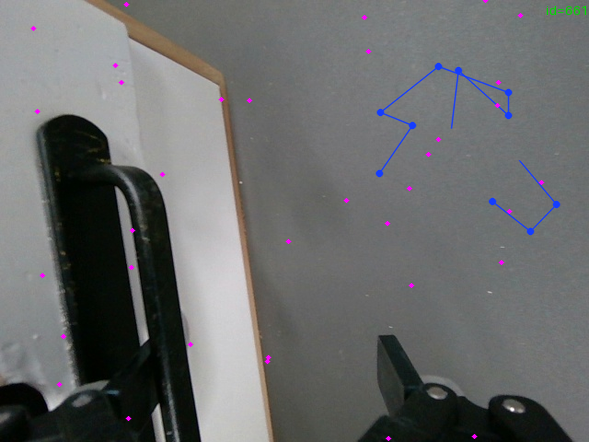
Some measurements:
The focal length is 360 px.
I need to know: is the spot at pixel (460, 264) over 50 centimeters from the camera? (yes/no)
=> no
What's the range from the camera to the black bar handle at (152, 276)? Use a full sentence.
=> From the viewpoint of this photo, the black bar handle at (152, 276) is 12.0 centimeters away.
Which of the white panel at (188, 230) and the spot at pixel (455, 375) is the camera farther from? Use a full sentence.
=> Depth comparison of the white panel at (188, 230) and the spot at pixel (455, 375): the farther is the spot at pixel (455, 375).
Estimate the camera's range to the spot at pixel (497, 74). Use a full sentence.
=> The z-distance from the camera to the spot at pixel (497, 74) is 23.0 centimeters.
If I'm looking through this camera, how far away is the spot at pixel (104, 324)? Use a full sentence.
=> In this image, the depth of the spot at pixel (104, 324) is roughly 14.6 centimeters.
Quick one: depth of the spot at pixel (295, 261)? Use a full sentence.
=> The spot at pixel (295, 261) lies at roughly 28.6 centimeters from the camera.
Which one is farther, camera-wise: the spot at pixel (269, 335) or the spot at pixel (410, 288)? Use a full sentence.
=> Checking the spot at pixel (269, 335) against the spot at pixel (410, 288), the farther from the camera turns out to be the spot at pixel (269, 335).
